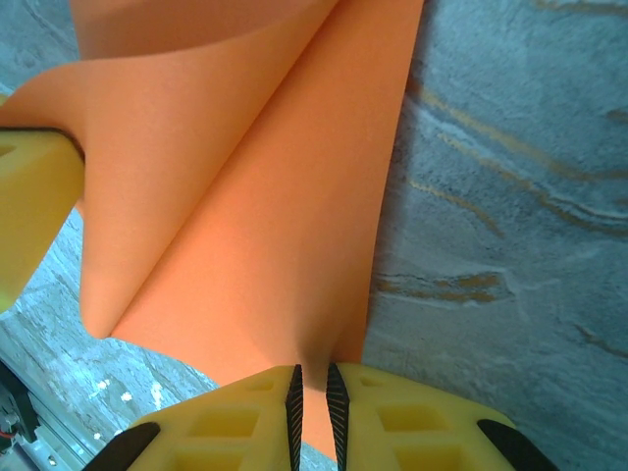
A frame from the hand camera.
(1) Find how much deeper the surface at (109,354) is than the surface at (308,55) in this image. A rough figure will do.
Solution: The surface at (109,354) is farther by 0.11 metres.
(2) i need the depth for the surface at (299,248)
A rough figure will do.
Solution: It's roughly 0.08 metres from the lens.
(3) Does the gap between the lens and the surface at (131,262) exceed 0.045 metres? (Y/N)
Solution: Y
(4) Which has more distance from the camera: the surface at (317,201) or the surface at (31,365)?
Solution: That's the surface at (31,365).
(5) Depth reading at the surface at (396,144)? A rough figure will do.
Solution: Looks like 0.06 metres.
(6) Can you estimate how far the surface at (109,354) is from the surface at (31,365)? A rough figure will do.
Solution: Around 0.15 metres, point to point.
